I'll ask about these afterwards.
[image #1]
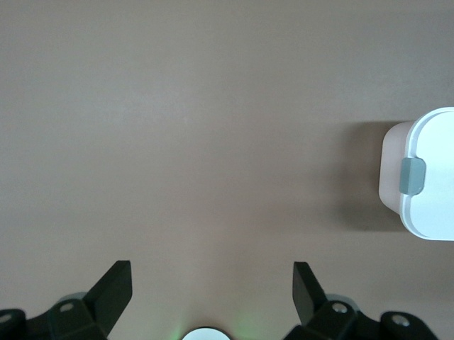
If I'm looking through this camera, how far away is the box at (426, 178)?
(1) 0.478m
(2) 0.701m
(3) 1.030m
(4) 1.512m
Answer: 1
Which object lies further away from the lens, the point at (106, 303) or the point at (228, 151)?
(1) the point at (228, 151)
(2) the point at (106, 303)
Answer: 1
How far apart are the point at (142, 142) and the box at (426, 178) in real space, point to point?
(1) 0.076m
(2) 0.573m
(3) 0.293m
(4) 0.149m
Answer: 2
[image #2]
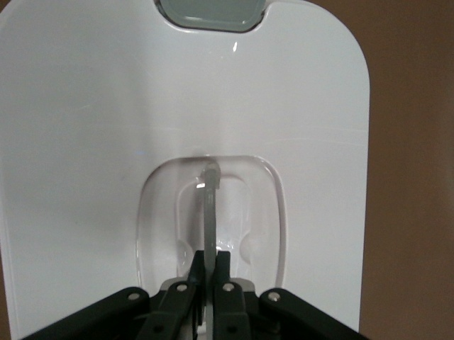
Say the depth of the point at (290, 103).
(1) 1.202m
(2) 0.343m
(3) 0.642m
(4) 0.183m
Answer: 4
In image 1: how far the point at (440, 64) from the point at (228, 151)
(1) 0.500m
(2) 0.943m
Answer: 1
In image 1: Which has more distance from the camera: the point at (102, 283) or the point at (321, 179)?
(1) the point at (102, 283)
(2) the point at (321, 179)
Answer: 2
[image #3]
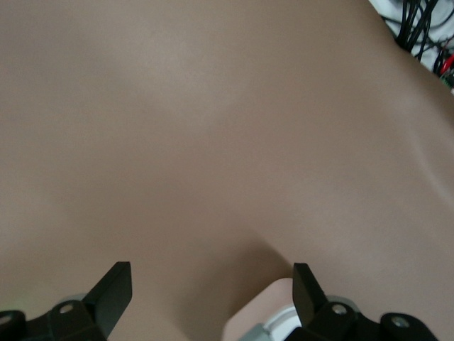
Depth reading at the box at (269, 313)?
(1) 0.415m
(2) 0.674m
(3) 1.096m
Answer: 1
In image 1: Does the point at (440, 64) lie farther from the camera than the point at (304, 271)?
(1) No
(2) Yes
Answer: 2
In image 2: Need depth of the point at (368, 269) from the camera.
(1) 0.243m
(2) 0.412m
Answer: 2
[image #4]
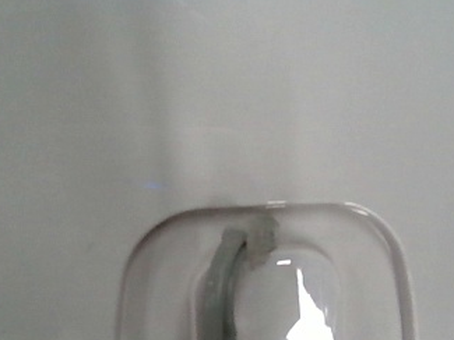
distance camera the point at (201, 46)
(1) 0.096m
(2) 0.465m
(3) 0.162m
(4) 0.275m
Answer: 3
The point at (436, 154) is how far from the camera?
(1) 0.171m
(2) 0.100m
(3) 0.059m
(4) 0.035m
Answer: 1
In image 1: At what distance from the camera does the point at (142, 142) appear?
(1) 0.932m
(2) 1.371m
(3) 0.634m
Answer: 3
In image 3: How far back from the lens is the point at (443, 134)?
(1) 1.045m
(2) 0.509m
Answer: 2
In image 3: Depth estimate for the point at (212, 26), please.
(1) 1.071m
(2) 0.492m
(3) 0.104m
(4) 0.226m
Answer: 2
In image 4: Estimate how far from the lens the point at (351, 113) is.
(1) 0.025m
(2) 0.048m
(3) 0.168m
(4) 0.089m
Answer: 3
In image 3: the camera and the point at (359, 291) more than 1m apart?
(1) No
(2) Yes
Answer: 1
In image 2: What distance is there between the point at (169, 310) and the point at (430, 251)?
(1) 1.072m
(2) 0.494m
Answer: 2
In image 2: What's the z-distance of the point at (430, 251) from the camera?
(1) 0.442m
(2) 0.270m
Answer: 1
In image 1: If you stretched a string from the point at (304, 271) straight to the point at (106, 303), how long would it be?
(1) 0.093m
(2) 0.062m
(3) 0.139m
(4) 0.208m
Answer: 1
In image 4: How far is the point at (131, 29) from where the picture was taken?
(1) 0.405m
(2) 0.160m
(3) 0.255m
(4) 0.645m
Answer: 2
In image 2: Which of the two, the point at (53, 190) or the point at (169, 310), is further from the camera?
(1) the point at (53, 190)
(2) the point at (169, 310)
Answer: 1
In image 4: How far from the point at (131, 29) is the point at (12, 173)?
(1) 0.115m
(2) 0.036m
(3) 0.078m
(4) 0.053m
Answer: 4
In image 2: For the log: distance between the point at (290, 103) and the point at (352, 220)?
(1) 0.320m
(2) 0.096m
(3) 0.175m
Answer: 2
